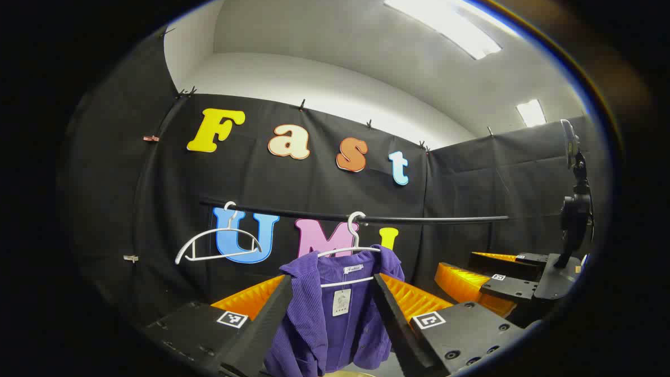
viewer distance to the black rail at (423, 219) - 14.2 inches.
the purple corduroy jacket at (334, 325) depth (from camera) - 13.4 inches.
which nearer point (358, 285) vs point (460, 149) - Point (358, 285).
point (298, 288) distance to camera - 10.8 inches.
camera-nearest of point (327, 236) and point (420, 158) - Point (327, 236).
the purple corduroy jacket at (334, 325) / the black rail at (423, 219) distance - 15.1 inches.
